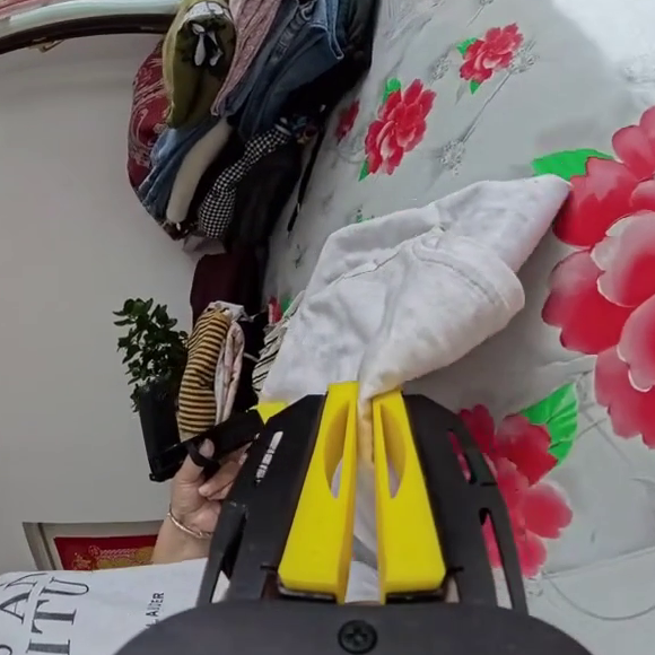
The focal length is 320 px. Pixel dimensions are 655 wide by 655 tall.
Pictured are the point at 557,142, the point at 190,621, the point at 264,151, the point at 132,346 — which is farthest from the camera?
the point at 132,346

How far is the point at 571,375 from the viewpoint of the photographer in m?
0.18

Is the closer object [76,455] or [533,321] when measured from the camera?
[533,321]

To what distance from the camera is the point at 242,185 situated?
0.93m

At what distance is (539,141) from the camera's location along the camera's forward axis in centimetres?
21.9

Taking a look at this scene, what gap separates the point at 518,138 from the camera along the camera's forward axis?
24.0 centimetres

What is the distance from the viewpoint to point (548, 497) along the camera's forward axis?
0.557 feet

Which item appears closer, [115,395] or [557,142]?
[557,142]

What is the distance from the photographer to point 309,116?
2.515 feet

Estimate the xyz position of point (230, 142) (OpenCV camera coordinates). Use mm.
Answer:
(-272, -531, 821)

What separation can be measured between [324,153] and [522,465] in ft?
2.52

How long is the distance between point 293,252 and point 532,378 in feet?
2.37

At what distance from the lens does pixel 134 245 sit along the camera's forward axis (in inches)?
66.91

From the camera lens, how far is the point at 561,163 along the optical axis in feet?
0.65

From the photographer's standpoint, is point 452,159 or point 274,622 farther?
point 452,159

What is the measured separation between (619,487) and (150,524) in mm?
2644

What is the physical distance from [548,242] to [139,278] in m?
1.99

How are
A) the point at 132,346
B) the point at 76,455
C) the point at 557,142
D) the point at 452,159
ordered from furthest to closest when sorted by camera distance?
the point at 76,455 > the point at 132,346 > the point at 452,159 > the point at 557,142

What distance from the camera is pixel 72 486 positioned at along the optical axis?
1.52 metres

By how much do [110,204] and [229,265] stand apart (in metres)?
1.23

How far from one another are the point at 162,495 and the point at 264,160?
2001 millimetres

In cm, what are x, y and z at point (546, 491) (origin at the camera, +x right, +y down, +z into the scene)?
(15.8, 11.1, 17.3)

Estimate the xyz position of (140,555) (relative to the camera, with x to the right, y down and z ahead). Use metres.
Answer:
(-1.516, 1.669, 1.796)
